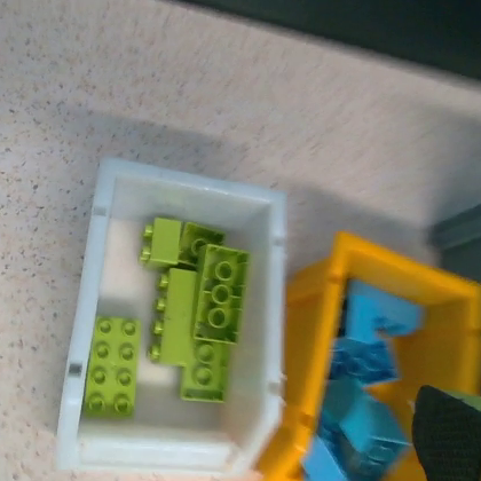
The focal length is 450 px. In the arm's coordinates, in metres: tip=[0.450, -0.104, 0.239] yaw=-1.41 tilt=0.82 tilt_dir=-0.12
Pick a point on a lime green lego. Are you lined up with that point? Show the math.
Lime green lego: pixel (116, 340)
Going straight down, the gripper lands at: (109, 395)
Error right in the image ≈ 0.003 m
Error up in the image ≈ 0.035 m
Image right, in the arm's axes = (cos(yaw), sin(yaw)) = (cos(-1.41), sin(-1.41)) = (0.160, -0.987)
Image up, in the arm's axes = (-sin(yaw), cos(yaw)) = (0.987, 0.160)
Move = error right * image right + error up * image up = 0.003 * (0.160, -0.987) + 0.035 * (0.987, 0.160) = (0.035, 0.003) m
New position = tip + move = (0.450, -0.104) + (0.035, 0.003) = (0.485, -0.101) m
Distance to move = sqrt(0.035^2 + 0.003^2) = 0.035 m
Lined up (within 0.02 m)? 0.035 >= 0.02, so no
